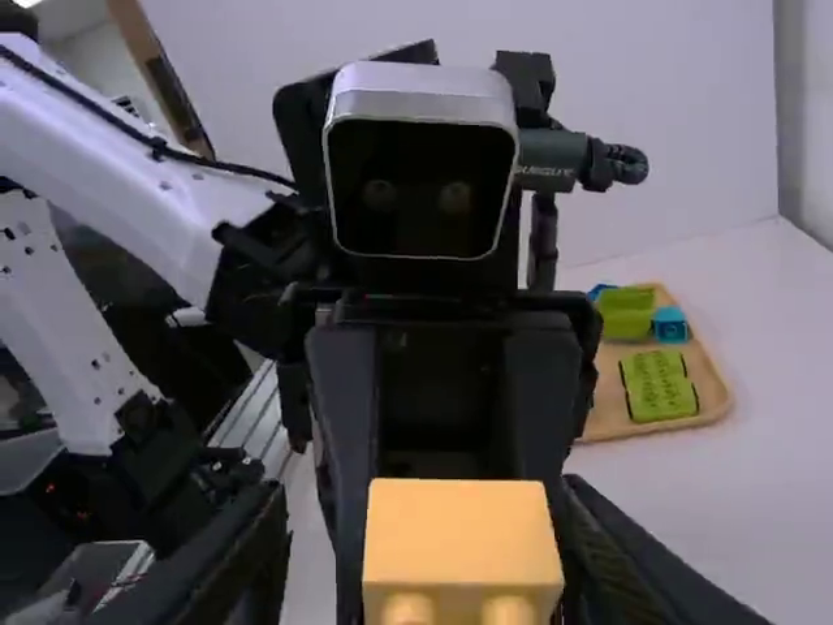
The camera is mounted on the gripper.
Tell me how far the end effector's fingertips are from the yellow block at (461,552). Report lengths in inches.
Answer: 0.7
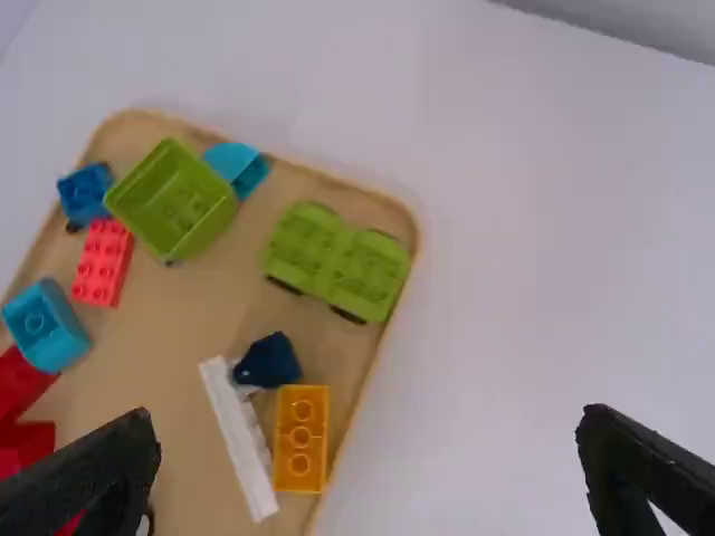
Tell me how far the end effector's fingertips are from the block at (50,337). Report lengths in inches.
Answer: 11.7
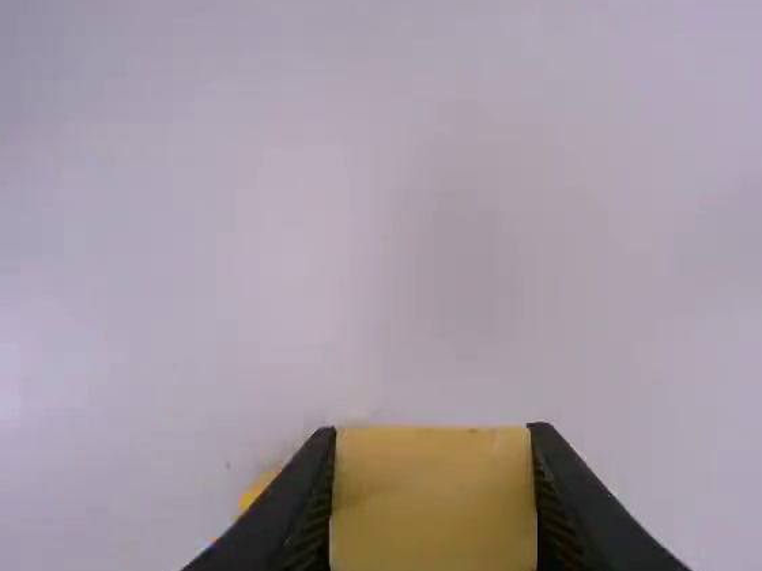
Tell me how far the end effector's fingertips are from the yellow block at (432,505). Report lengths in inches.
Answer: 0.6
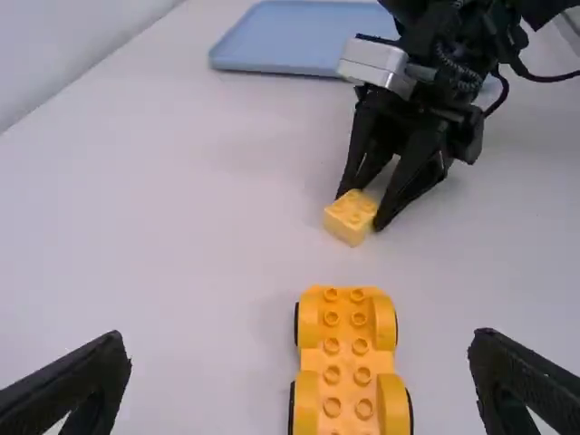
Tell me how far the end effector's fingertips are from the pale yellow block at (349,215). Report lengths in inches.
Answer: 7.2
